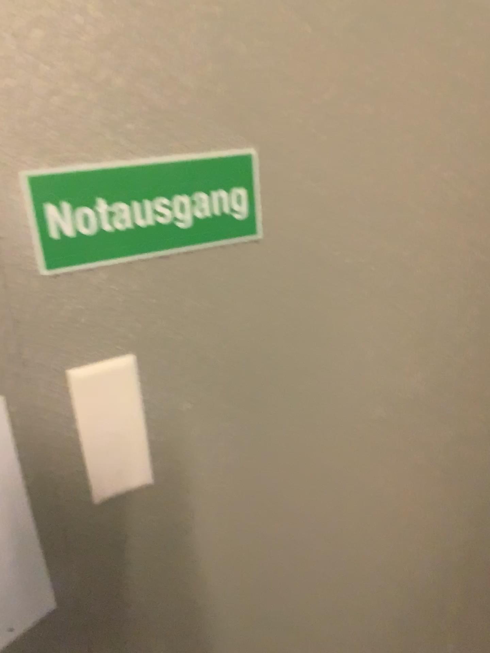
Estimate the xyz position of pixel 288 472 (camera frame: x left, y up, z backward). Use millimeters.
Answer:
(-75, -258, -911)

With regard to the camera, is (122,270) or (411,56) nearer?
(122,270)

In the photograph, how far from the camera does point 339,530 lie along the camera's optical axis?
3.27 ft

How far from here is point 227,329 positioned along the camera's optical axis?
784 mm

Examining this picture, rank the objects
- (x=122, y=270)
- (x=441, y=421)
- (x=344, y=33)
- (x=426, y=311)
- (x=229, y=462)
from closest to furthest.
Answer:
(x=122, y=270), (x=344, y=33), (x=229, y=462), (x=426, y=311), (x=441, y=421)

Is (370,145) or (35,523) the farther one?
(370,145)

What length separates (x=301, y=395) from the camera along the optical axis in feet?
2.86

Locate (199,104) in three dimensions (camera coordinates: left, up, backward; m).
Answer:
(0.06, 0.27, -0.68)

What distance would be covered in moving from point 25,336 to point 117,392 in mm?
146

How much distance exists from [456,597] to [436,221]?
81 cm

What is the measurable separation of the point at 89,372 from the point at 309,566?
58 cm

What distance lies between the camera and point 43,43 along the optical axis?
0.58 meters

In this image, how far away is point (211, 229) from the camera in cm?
73

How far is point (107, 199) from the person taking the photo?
65 cm

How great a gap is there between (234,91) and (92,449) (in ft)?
1.67

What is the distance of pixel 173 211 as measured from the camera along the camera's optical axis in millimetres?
694

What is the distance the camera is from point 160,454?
79cm

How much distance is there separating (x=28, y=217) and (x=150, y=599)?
2.01 feet

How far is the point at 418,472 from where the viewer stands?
1.03m

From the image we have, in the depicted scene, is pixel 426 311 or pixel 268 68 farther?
pixel 426 311

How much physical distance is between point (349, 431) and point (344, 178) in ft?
1.41

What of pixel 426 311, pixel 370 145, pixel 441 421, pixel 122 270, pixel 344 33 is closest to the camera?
pixel 122 270

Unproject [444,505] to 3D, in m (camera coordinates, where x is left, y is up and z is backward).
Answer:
(-0.40, -0.37, -1.07)
